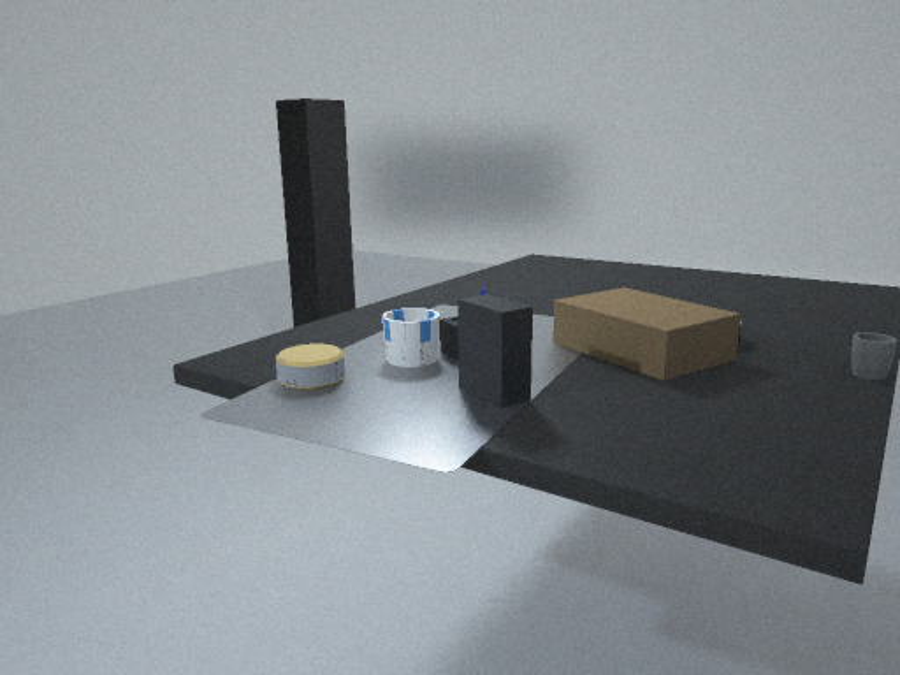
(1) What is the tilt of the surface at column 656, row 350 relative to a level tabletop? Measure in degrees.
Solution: 90°
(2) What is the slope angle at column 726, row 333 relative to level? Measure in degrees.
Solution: 90°
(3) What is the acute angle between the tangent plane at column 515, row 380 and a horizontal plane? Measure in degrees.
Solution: 90°
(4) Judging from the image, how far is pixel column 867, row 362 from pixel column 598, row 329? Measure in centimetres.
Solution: 32.5cm
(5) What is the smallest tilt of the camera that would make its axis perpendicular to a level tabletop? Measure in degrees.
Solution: 74°
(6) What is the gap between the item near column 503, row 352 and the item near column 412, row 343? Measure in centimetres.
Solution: 9.4cm
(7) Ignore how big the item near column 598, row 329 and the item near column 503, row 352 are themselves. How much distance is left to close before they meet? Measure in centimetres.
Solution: 17.4cm
